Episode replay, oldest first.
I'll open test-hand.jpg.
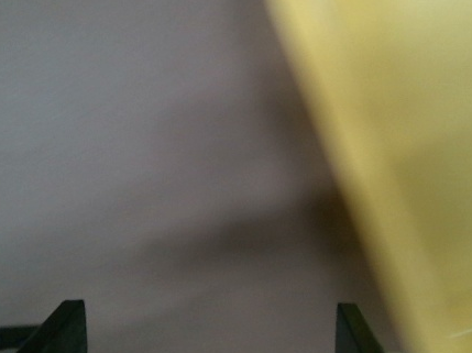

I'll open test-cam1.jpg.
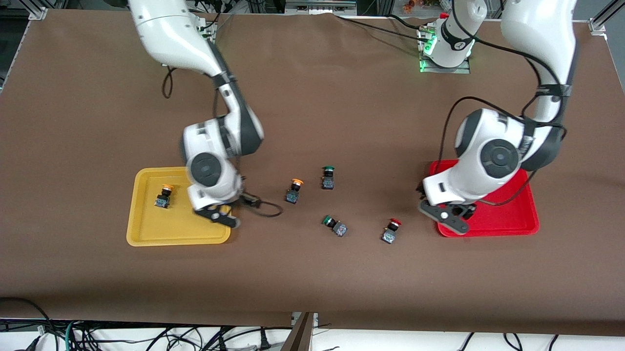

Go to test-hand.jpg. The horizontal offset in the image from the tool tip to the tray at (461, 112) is 125 millimetres right.
